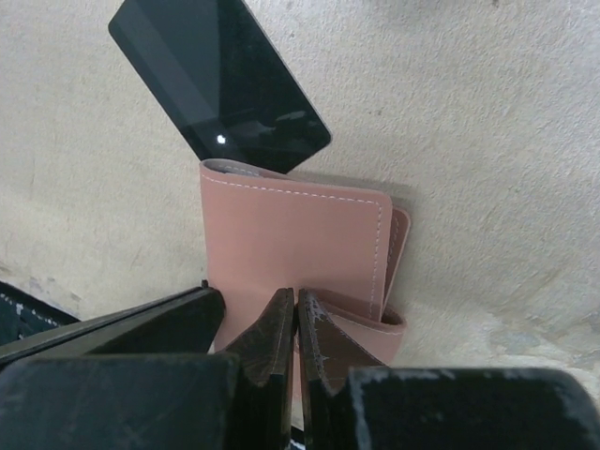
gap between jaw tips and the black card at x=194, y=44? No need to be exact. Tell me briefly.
Around 100 millimeters, I'd say.
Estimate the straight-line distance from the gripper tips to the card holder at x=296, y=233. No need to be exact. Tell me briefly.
25 millimeters.
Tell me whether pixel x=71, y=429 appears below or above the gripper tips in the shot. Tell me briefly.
Pixel x=71, y=429 appears below the gripper tips in the shot.
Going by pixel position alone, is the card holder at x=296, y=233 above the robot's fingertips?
Yes.
